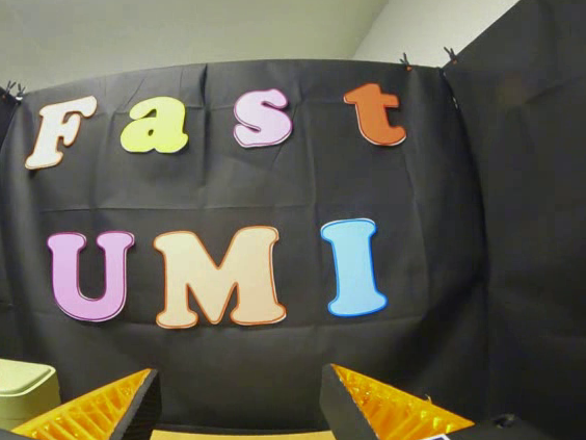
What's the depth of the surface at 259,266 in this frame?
87.4 cm
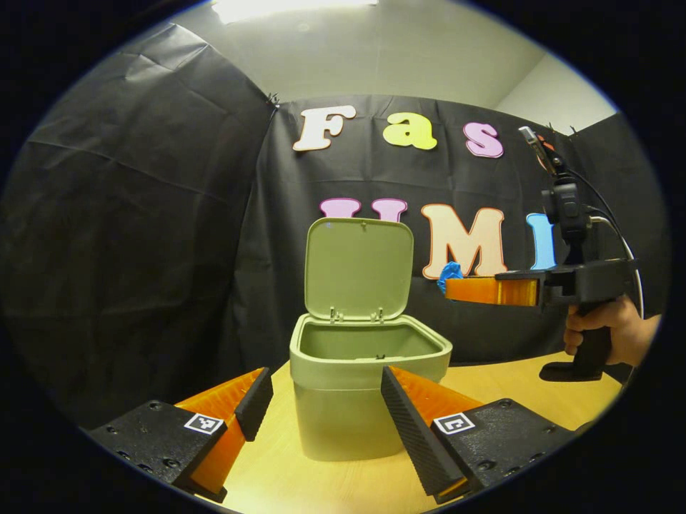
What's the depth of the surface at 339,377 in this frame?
20.1 cm
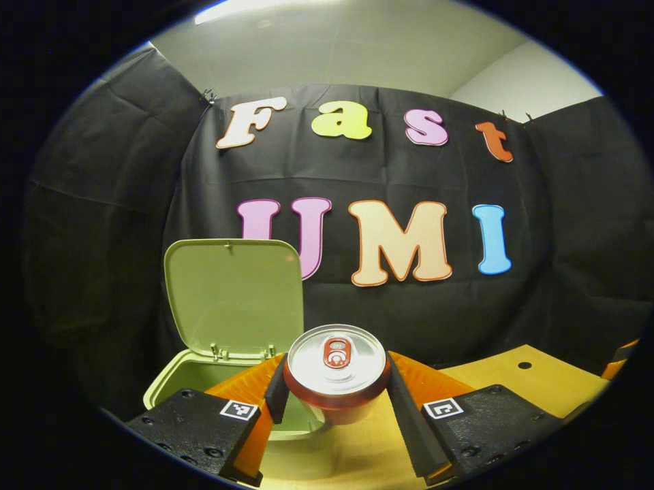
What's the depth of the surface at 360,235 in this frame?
65.1 cm
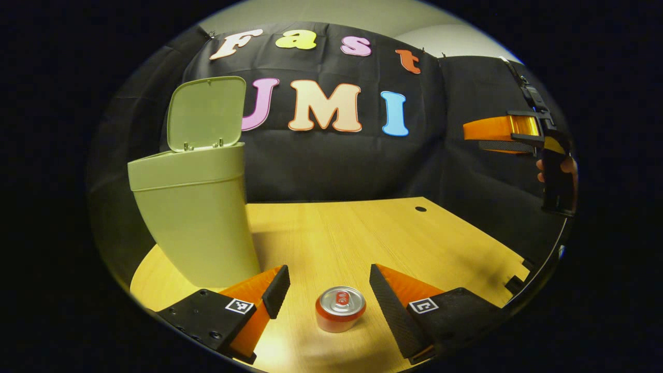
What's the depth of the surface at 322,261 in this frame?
33.8 cm
